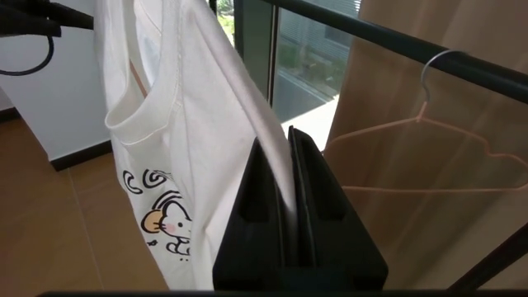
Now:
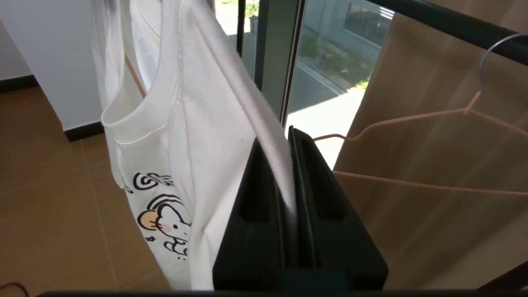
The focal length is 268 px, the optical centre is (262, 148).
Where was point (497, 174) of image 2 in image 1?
[464, 174]
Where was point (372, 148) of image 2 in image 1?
[351, 156]
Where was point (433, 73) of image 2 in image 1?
[396, 83]
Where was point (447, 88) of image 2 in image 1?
[410, 97]
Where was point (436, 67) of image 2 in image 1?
[398, 77]
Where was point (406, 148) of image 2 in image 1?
[381, 155]
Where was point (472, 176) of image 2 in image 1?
[443, 177]
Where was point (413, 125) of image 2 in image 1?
[385, 133]
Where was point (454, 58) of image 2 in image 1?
[412, 68]
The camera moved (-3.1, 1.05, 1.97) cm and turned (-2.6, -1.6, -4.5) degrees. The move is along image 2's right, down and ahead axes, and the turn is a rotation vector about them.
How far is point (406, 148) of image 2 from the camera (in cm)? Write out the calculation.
Same point in image 1: (381, 155)
Lens distortion: small
Corrected for the turn = (381, 155) rotated by (2.6, 1.6, 4.5) degrees = (389, 153)
Disparity in x = 389 − 406 = -17 px
Pixels from centre = 389 − 262 = 127 px
Depth = (focal length × move right − pixels from centre × move ahead) ÷ disparity = (268 × (-3.1) − 127 × 1.97) ÷ (-17) = (-830.8 − 250.19) ÷ (-17) = -1080.99 ÷ (-17) = 63.6 cm
